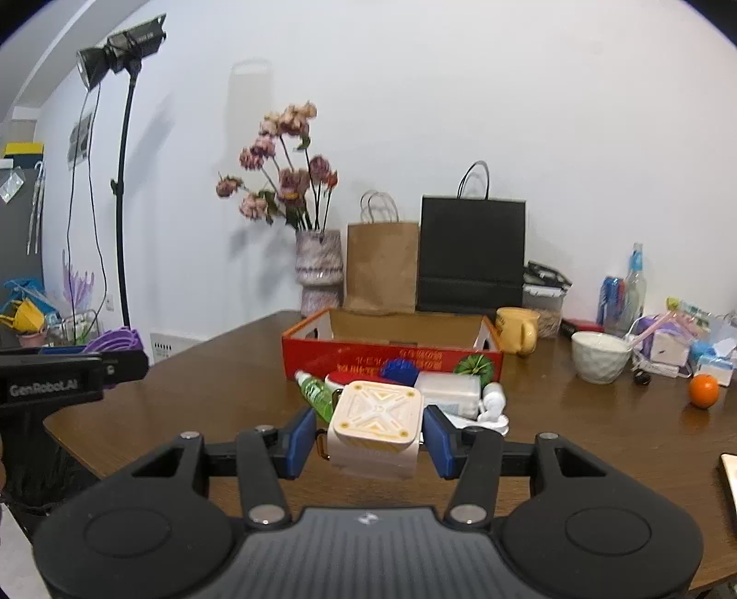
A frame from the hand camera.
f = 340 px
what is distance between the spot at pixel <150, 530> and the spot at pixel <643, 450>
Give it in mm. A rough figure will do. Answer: Around 467 mm
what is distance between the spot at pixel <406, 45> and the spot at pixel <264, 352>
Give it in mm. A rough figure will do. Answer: Around 947 mm
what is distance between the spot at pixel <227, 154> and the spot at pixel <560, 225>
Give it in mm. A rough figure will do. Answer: Around 1084 mm
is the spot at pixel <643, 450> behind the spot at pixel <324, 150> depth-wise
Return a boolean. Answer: False
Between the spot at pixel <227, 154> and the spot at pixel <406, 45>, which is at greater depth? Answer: The spot at pixel <227, 154>
